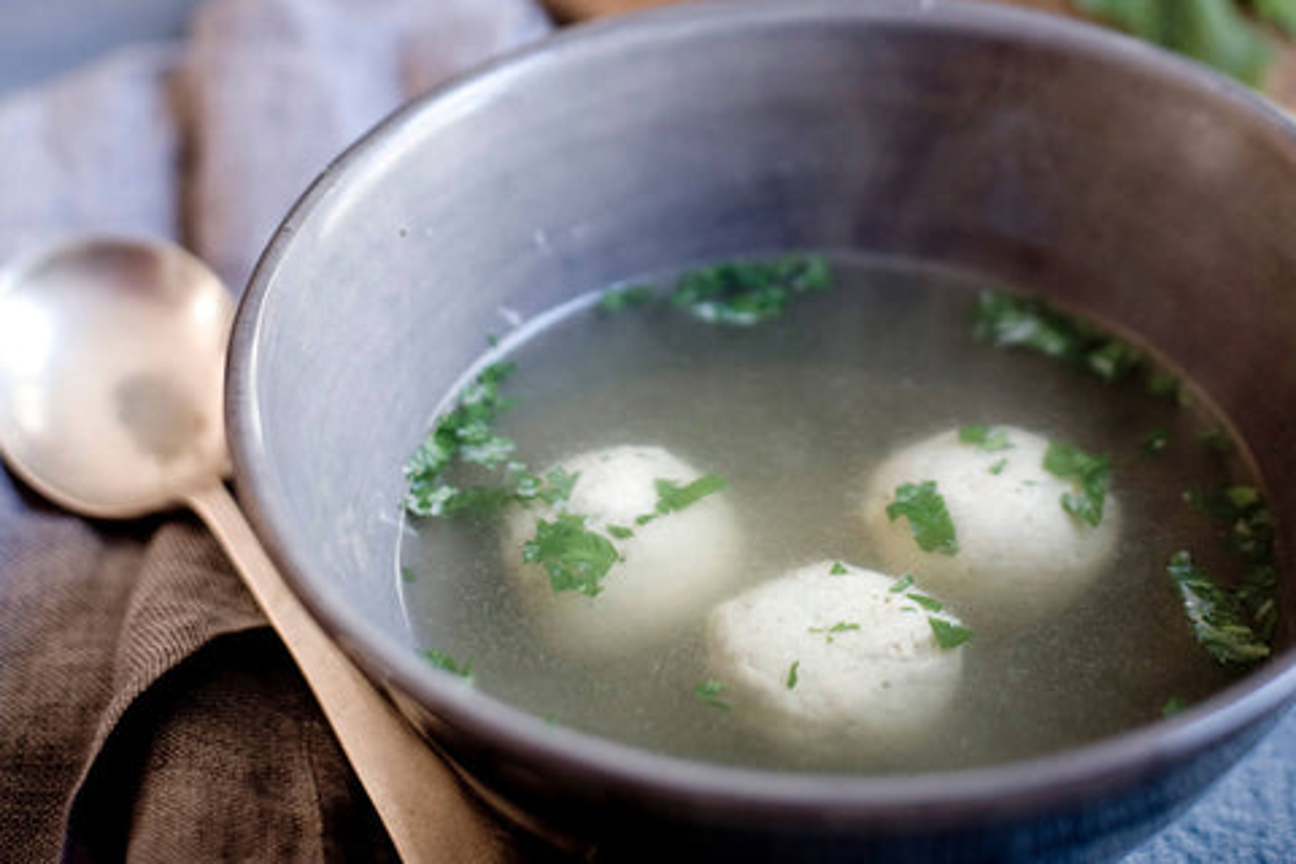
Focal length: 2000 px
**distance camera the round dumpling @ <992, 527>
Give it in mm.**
287

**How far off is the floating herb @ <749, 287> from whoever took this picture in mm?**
345

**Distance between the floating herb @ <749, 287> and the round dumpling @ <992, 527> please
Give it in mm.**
76

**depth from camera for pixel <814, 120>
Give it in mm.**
332

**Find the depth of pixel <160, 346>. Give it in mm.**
333

